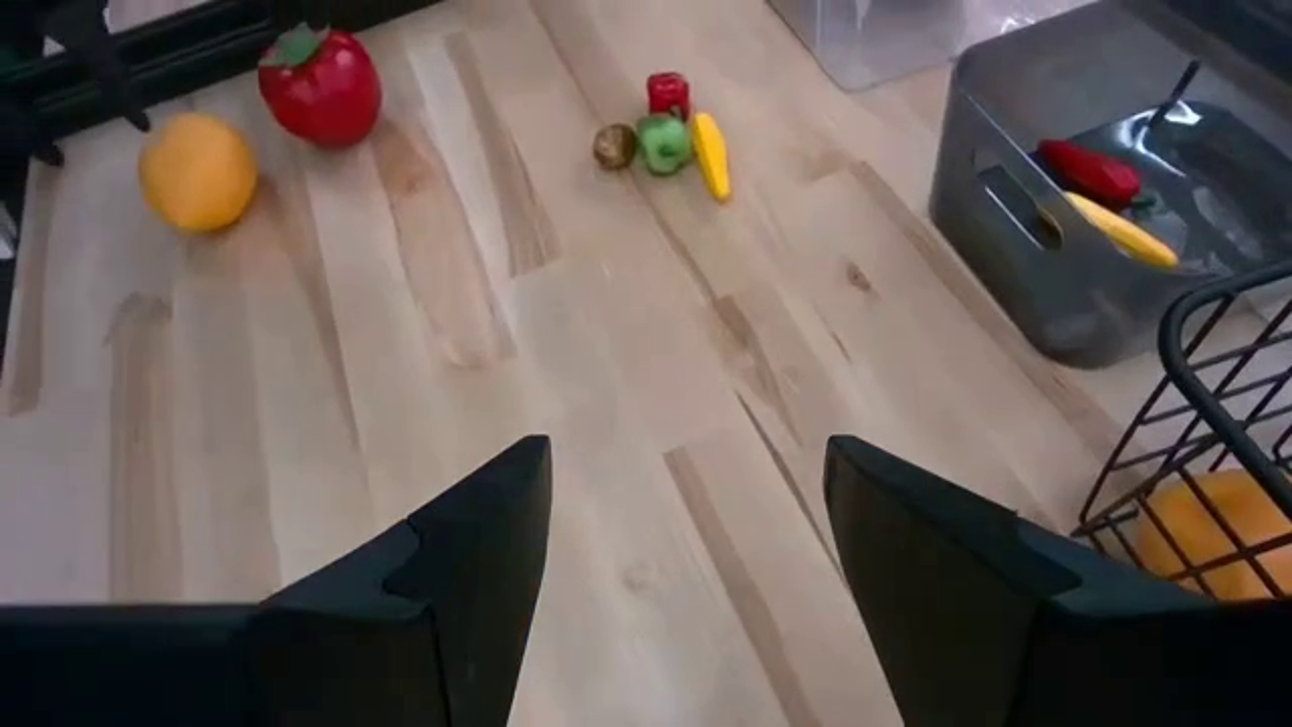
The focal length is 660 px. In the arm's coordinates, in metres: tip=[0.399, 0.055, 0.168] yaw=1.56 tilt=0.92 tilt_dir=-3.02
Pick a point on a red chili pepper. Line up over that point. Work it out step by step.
Red chili pepper: at (1097, 174)
Going straight down, the gripper lands at: (741, 639)
Offset right in the picture: about 0.194 m
Offset up in the picture: about 0.211 m
Picture right, in the arm's axes = (cos(yaw), sin(yaw)) = (cos(1.56), sin(1.56)) = (0.011, 1.000)
Picture up, in the arm's axes = (-sin(yaw), cos(yaw)) = (-1.000, 0.011)
Move = offset right * picture right + offset up * picture up = 0.194 * (0.011, 1.000) + 0.211 * (-1.000, 0.011) = (-0.209, 0.196) m
Goal = tip + move = (0.399, 0.055) + (-0.209, 0.196) = (0.190, 0.251) m
Length of the move = sqrt((-0.209)^2 + 0.196^2) = 0.287 m
Lined up already (within 0.02 m)? 0.287 >= 0.02, so no
